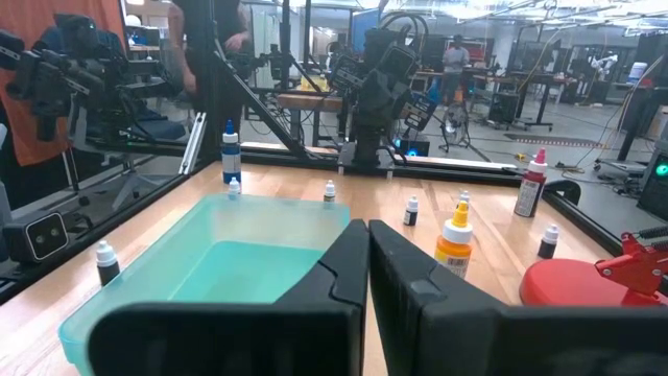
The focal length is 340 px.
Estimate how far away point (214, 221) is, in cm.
44.8
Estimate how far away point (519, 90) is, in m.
4.34
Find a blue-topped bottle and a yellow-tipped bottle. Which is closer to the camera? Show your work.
Blue-topped bottle: pixel (231, 136), depth ≈ 62.5 cm
Yellow-tipped bottle: pixel (453, 249), depth ≈ 32.9 cm
Depths: 32.9 < 62.5
Closer: yellow-tipped bottle
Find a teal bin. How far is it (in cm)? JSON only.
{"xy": [242, 247], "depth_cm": 44.8}
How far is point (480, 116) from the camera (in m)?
4.53
